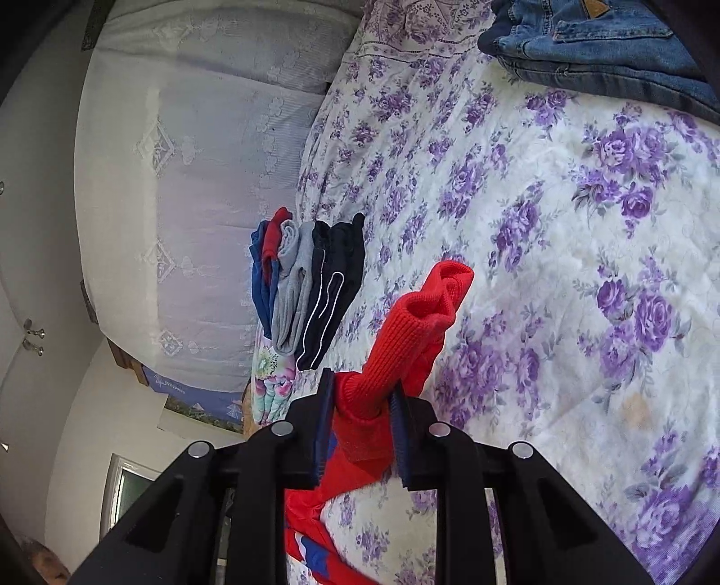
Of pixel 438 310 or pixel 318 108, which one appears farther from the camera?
pixel 318 108

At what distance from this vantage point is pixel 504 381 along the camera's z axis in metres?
0.137

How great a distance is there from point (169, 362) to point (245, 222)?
92.7 cm

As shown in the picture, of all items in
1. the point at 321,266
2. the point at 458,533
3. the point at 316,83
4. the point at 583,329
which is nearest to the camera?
the point at 458,533

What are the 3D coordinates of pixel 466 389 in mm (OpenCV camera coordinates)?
(68, 53, 165)

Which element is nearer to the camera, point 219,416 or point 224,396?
point 224,396

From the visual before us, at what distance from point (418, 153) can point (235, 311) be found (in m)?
0.961

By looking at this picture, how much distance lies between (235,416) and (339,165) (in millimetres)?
1774

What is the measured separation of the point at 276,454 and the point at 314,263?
1.333 ft

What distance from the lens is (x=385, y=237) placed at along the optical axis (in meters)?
0.382

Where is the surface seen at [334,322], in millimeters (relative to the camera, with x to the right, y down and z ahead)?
(-48, 27, 489)

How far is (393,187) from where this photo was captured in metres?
0.389

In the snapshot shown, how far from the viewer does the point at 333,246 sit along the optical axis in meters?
0.481

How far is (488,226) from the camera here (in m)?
0.181

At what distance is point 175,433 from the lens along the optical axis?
1.575 m

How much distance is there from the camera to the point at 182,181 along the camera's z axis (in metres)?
0.681

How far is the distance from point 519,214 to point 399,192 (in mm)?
241

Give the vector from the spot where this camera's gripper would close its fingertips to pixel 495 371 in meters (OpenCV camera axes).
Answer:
(0.077, 0.001, 0.017)

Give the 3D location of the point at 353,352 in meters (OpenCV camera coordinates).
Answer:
(-0.012, 0.062, 0.377)

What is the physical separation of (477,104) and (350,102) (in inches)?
15.22

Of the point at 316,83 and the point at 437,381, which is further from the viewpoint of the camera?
the point at 316,83

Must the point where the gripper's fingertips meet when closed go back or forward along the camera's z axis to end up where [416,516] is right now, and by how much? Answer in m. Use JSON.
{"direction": "forward", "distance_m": 0.033}

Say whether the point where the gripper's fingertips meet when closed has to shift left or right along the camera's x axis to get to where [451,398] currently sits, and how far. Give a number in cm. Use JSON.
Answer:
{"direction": "right", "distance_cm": 6.1}

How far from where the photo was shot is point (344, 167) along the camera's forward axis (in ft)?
1.916

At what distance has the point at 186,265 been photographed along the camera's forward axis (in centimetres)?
88.9

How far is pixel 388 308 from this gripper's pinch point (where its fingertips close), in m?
0.199

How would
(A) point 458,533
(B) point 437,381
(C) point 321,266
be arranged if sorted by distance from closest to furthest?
1. (A) point 458,533
2. (B) point 437,381
3. (C) point 321,266
